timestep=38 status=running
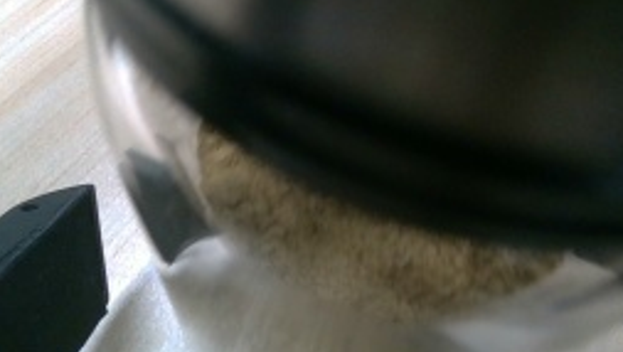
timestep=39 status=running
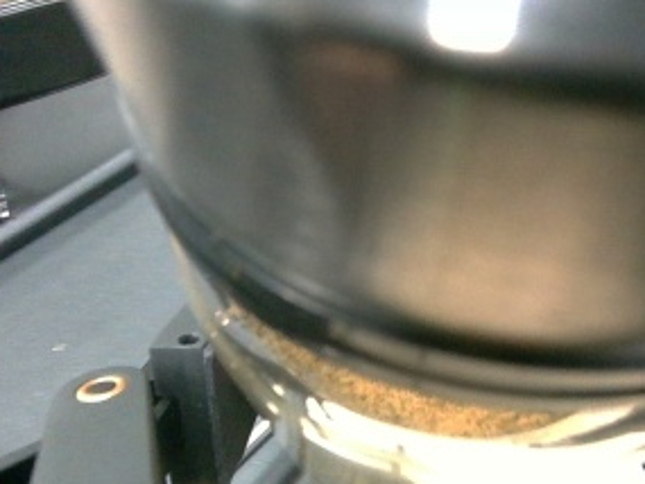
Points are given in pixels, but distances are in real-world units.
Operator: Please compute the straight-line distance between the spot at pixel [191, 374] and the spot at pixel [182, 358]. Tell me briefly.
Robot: 0.3 centimeters
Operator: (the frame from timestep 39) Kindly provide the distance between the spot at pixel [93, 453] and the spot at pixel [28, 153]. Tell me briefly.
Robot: About 79.8 centimeters.
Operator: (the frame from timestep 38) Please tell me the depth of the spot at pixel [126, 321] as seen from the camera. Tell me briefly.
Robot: Somewhere near 9.5 centimeters.
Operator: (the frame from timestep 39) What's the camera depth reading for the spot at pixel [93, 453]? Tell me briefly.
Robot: Its depth is about 5.9 centimeters.
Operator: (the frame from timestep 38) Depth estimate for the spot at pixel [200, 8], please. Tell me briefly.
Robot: 15.5 centimeters, roughly.
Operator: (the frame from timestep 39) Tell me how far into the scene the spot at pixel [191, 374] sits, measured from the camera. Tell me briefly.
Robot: I'd estimate 7.4 centimeters.
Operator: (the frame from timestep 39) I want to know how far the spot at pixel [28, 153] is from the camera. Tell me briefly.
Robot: Around 74.1 centimeters.
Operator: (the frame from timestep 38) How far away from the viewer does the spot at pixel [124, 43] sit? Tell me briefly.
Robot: Around 15.1 centimeters.
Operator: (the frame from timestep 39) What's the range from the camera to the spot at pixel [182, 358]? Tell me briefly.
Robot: Somewhere near 7.4 centimeters.
